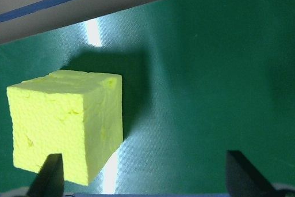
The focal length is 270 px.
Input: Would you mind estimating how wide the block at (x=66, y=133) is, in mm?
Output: 82 mm
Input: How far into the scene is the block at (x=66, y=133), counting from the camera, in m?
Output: Somewhere near 0.175 m.
